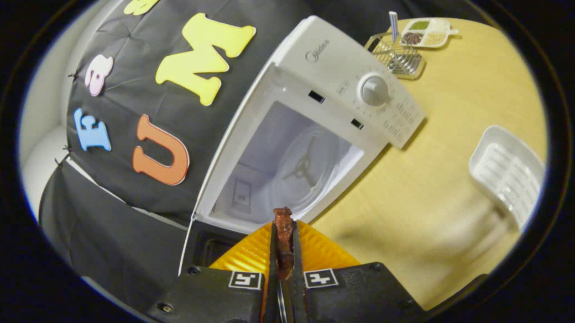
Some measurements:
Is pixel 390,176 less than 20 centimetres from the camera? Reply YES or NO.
NO
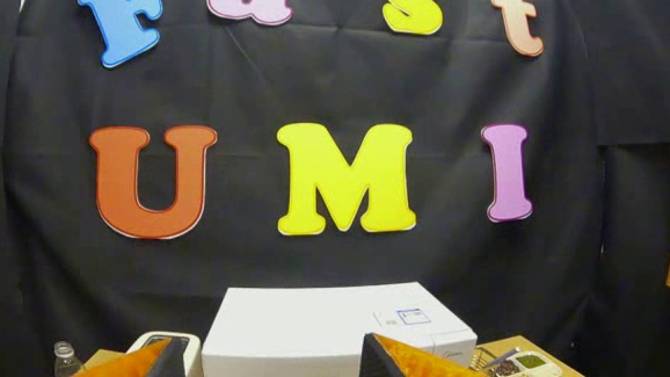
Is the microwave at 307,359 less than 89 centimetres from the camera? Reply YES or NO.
YES
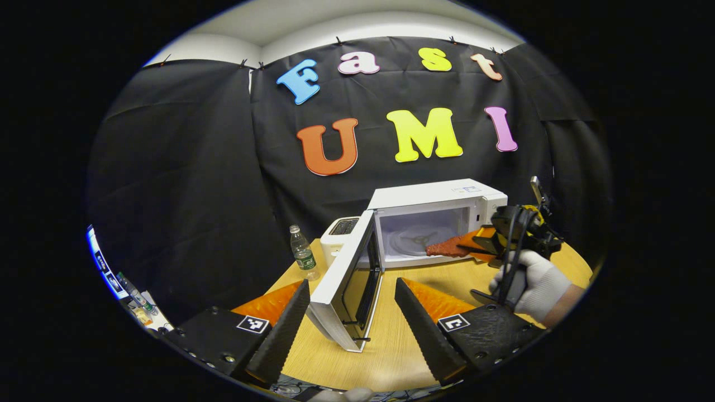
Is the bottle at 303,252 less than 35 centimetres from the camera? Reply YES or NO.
NO
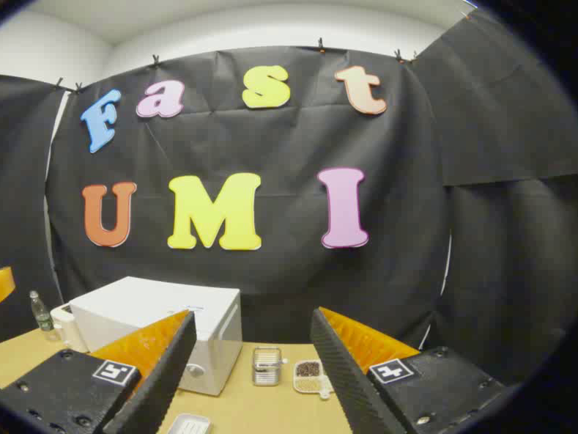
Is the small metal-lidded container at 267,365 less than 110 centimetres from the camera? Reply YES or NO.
YES
